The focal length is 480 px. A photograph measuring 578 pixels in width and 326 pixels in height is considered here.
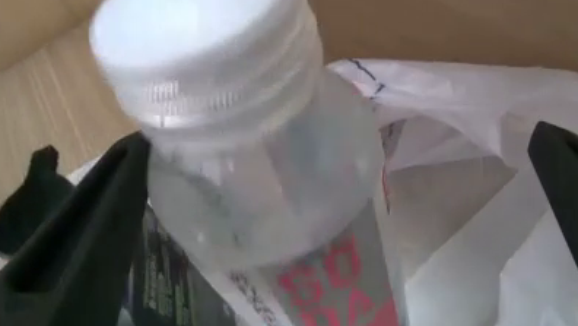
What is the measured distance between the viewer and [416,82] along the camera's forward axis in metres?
0.230

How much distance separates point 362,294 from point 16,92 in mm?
460

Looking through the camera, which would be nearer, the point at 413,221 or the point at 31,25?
the point at 413,221

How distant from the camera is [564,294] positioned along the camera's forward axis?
0.155 meters

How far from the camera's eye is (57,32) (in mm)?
544

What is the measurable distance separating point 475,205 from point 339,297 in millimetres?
137

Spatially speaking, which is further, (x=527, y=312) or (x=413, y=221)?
(x=413, y=221)

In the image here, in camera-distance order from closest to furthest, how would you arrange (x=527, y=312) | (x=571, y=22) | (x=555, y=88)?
(x=527, y=312) → (x=555, y=88) → (x=571, y=22)

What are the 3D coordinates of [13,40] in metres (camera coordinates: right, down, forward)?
(-0.298, -0.133, 0.530)

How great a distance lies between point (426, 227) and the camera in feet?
0.803

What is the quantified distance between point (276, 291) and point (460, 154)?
0.166 metres

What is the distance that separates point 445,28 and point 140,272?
0.922 ft

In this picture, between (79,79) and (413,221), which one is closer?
(413,221)

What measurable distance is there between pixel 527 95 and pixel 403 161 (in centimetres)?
8.2

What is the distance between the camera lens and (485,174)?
0.802ft

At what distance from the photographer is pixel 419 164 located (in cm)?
26.7

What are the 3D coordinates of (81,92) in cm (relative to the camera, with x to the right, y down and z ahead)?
(-18.8, -6.4, 44.3)

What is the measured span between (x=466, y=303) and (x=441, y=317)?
1.3 cm

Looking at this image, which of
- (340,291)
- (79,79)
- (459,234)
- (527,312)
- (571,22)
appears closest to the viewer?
(340,291)

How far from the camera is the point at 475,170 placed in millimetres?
248

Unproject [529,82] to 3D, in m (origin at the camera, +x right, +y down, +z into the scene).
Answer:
(0.105, -0.035, 0.206)

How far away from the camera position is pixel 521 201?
0.222 metres

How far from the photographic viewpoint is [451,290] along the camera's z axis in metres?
0.215
